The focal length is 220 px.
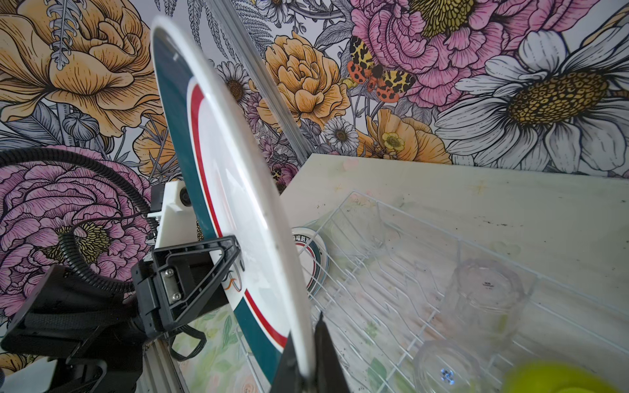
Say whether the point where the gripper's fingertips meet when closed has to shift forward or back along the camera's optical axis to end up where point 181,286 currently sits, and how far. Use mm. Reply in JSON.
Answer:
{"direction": "forward", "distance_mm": 95}

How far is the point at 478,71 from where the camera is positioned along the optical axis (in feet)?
1.224

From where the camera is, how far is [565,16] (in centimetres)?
28.1

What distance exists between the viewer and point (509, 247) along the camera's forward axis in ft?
1.198

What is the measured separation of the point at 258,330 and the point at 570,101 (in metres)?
0.525

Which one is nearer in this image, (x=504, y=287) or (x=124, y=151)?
(x=504, y=287)

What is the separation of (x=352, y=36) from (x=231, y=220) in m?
0.466

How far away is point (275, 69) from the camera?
65.1 centimetres

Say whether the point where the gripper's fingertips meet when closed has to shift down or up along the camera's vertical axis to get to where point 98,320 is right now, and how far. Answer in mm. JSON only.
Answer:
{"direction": "down", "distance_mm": 49}

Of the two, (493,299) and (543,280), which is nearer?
(493,299)

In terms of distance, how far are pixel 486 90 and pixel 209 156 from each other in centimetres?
47.4

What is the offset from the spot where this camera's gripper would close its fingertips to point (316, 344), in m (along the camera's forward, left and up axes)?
(-0.016, -0.004, 0.005)

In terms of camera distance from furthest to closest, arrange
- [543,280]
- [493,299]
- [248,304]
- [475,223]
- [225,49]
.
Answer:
1. [225,49]
2. [475,223]
3. [543,280]
4. [493,299]
5. [248,304]

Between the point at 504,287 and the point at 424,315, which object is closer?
the point at 504,287

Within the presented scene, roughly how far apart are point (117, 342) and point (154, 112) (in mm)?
481

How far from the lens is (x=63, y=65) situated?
415 mm

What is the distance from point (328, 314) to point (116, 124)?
59.3cm

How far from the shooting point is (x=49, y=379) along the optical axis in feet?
0.696

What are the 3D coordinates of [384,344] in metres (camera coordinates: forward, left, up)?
(0.367, -0.127, -0.212)

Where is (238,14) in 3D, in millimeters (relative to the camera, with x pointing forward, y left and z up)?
(578, 182, 478)

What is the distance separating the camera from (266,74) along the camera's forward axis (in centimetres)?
67.1

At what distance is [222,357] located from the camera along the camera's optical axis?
495mm

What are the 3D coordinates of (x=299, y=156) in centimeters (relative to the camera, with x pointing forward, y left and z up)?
(85.6, 3.2, 18.6)

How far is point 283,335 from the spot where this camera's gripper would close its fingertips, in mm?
66

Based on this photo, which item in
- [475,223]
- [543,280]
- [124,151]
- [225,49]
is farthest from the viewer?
[225,49]

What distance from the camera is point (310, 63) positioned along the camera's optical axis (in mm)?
560

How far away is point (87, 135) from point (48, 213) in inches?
6.41
